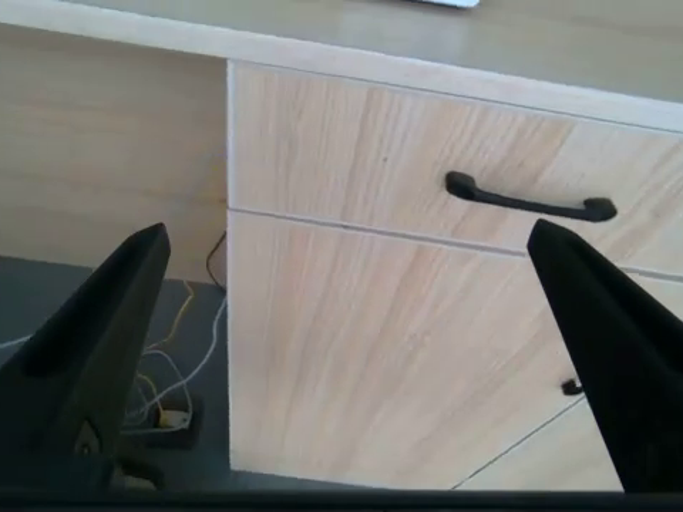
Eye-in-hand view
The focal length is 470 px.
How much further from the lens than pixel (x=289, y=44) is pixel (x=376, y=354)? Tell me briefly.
34.5cm more distance.
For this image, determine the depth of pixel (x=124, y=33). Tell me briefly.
Estimated at 27.1cm.
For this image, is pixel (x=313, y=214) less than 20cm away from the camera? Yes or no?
No
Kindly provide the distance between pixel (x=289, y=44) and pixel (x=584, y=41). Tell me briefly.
About 22.4cm, straight-line.
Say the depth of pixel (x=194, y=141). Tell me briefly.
Close to 90.5cm.
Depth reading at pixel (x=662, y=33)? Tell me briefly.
The camera is 38.8cm from pixel (x=662, y=33).
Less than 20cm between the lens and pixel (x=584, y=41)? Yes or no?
No
